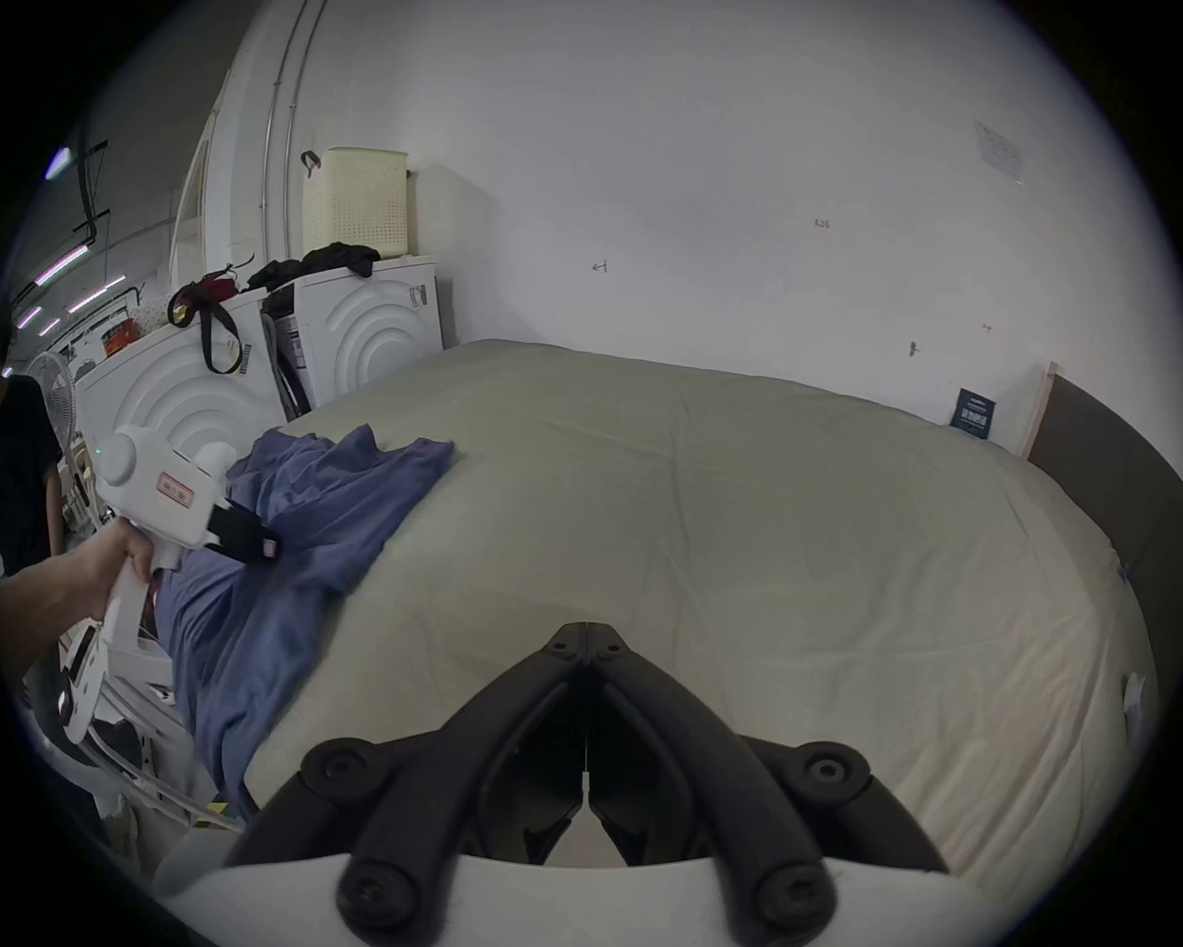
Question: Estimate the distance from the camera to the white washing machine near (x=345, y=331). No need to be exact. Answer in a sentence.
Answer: The white washing machine near (x=345, y=331) appears at a camera distance of 789 mm.

